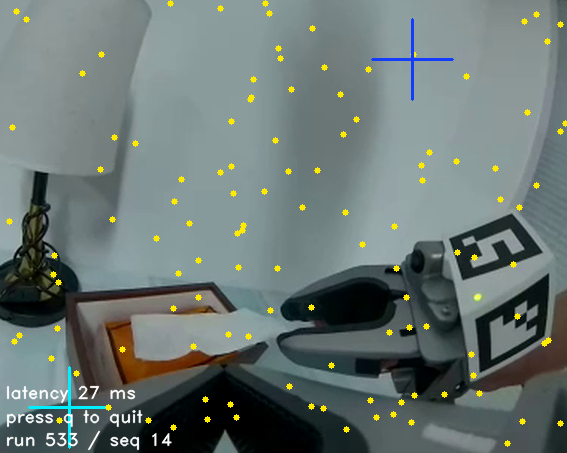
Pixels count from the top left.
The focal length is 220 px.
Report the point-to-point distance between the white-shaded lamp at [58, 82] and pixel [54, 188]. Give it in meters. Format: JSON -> {"answer_m": 0.222}
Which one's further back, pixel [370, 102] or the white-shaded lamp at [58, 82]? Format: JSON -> {"answer": "pixel [370, 102]"}
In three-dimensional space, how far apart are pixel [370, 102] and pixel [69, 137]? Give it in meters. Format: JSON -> {"answer_m": 0.550}
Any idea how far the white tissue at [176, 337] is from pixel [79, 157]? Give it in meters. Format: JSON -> {"answer_m": 0.180}
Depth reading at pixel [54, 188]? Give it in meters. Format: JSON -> {"answer_m": 0.231}
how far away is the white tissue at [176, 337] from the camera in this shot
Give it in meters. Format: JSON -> {"answer_m": 0.159}
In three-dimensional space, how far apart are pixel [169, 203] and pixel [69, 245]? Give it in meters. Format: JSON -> {"answer_m": 0.193}
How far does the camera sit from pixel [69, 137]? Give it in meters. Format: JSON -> {"answer_m": 0.128}
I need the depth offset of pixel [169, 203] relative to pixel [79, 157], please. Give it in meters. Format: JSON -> {"answer_m": 0.211}
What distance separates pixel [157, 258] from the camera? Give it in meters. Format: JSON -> {"answer_m": 0.378}
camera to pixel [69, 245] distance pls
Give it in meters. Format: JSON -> {"answer_m": 0.271}
